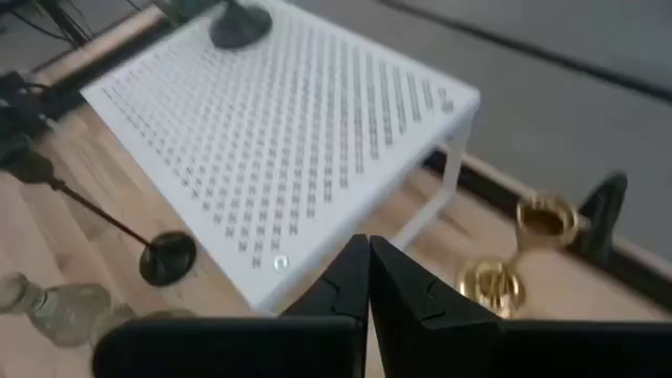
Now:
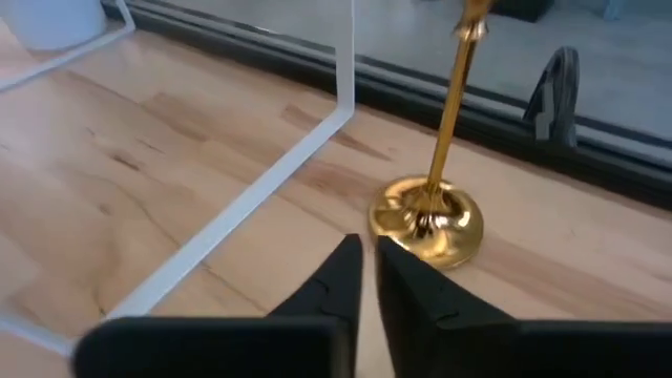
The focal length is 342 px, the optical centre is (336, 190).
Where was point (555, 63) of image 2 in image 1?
[609, 186]
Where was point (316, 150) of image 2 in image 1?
[425, 223]
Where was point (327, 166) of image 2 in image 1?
[431, 237]
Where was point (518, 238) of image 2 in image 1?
[550, 312]
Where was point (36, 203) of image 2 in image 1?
hidden
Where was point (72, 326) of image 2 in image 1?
hidden
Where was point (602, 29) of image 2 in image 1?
out of view
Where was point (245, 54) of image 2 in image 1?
hidden
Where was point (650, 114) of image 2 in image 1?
out of view
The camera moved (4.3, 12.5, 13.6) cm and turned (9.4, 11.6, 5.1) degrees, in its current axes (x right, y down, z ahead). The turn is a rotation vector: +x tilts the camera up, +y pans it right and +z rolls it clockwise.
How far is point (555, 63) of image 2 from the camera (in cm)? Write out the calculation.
In image 1: (609, 186)
Lens distortion: small
With the camera's turn undone = (609, 186) rotated by (-9.4, -11.6, -5.1) degrees = (513, 221)
Parallax in y = 221 - 63 = 158 px
Pixels from centre = 221 - 190 = 31 px
Depth = (focal length * move down - pixels from centre * move ahead) / parallax = (342 * 12.5 - 31 * 13.6) / 158 = (4275 - 421.6) / 158 = 3853.4 / 158 = 24.4 cm
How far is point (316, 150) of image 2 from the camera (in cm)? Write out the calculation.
In image 1: (425, 223)
Lens distortion: small
With the camera's turn undone = (425, 223) rotated by (-9.4, -11.6, -5.1) degrees = (360, 274)
Parallax in y = 274 - 150 = 124 px
Pixels from centre = 274 - 190 = 84 px
Depth = (focal length * move down - pixels from centre * move ahead) / parallax = (342 * 12.5 - 84 * 13.6) / 124 = (4275 - 1142.4) / 124 = 3132.6 / 124 = 25.3 cm
